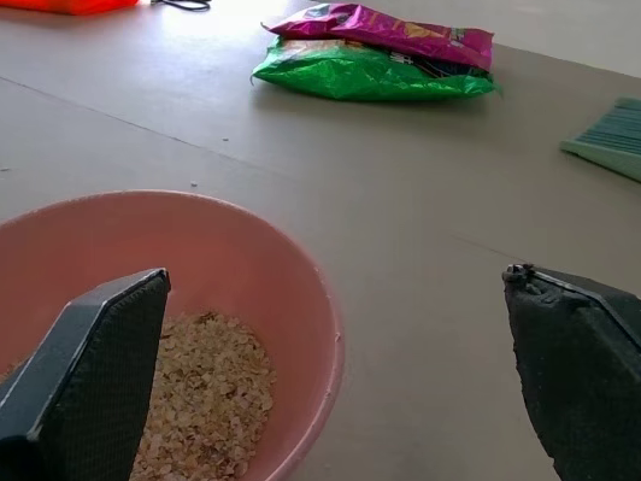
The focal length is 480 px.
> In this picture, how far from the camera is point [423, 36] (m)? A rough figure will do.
0.42 m
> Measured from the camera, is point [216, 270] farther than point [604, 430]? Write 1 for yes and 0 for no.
1
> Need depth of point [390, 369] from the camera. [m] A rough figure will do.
0.20 m
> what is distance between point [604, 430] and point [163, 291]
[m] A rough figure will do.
0.08 m
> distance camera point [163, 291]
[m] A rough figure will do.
0.10 m
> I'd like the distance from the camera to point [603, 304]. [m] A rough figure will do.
0.07 m
